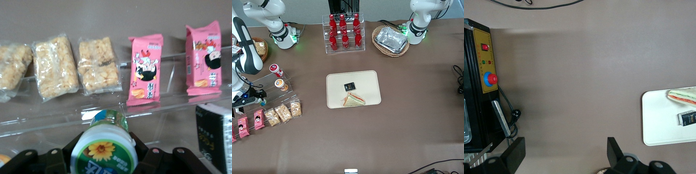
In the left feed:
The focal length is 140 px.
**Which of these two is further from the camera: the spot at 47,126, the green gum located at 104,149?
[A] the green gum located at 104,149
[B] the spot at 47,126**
B

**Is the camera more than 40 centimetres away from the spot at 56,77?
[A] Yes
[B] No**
B

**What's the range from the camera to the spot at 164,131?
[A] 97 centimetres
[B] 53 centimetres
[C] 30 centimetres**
C

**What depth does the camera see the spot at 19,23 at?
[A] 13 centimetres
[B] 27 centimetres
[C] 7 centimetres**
B

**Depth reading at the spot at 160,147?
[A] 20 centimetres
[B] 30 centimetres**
B

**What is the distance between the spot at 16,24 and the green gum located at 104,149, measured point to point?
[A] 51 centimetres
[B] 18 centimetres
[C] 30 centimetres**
C

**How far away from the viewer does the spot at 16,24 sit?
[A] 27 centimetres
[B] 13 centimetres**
A

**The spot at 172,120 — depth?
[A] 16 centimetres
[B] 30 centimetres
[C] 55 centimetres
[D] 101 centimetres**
B

